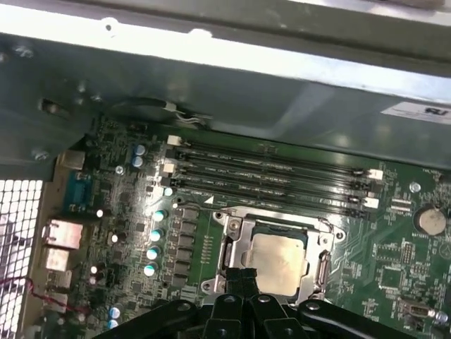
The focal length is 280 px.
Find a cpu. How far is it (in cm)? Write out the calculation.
Position in the image: (280, 260)
Endpoints: (245, 260), (302, 268)
Span in pixels = sqrt((302 - 245)^2 + (268 - 260)^2) = 58 px
Physical span ≈ 4.3 cm
Depth = focal length * physical span / span in pixels = 280 * 4.3 / 58 = 20.8 cm
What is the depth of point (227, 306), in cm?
10.7
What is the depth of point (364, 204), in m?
0.20
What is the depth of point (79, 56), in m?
0.11
